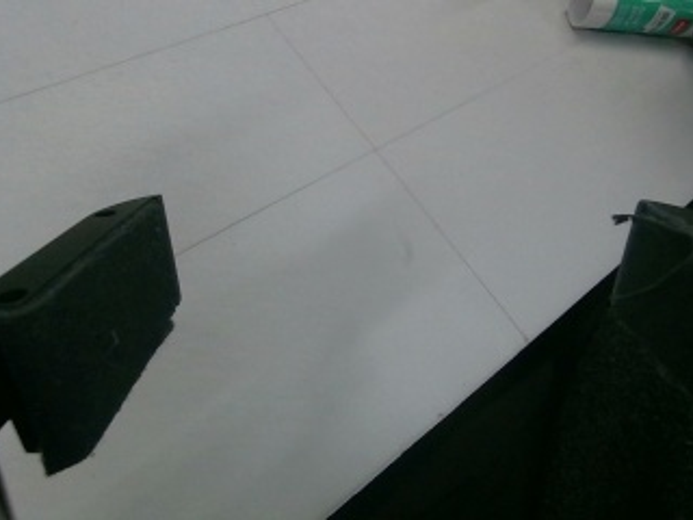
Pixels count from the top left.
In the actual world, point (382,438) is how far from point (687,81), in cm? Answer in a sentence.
In the real scene, point (382,438) and point (687,81) are separated by 28.2cm, point to point.

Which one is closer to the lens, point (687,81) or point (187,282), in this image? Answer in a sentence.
Of point (687,81) and point (187,282), the lower depth value goes to point (187,282).

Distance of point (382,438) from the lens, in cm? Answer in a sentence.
The depth of point (382,438) is 16.7cm.

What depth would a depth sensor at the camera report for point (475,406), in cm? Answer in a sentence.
Point (475,406) appears at a camera distance of 18.8cm.

